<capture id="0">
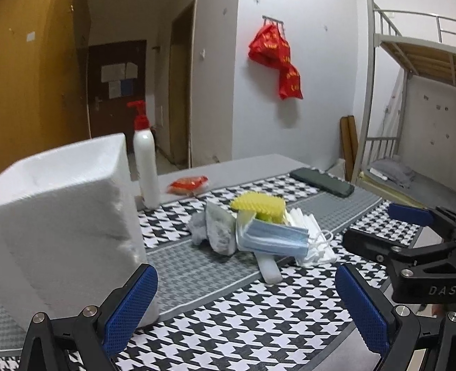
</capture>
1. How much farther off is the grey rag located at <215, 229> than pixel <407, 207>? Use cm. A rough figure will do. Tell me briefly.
I'd say 12 centimeters.
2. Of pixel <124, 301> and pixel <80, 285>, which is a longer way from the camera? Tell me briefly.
Looks like pixel <80, 285>.
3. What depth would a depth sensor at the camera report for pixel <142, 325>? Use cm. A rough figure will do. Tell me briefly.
I'd say 17 centimeters.
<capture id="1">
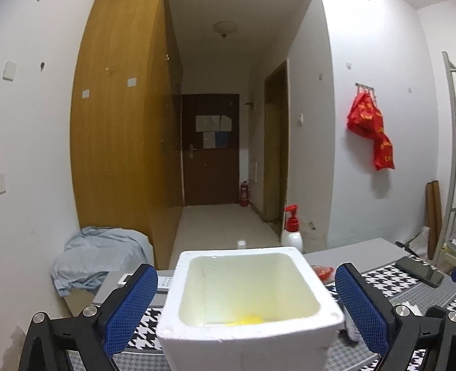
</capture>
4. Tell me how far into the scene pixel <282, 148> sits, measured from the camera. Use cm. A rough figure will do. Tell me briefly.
254 centimeters from the camera.
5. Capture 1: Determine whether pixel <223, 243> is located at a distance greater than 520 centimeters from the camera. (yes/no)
No
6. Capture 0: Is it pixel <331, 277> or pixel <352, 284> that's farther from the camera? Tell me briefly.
Looks like pixel <331, 277>.
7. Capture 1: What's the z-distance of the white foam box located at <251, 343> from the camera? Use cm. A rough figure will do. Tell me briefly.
15 centimeters.
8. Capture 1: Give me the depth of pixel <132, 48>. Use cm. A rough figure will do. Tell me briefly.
Approximately 115 centimeters.
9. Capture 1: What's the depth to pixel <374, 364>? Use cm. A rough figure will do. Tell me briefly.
Somewhere near 19 centimeters.
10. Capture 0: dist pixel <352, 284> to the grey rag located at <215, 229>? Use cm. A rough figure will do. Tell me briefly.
Roughly 22 centimeters in a straight line.
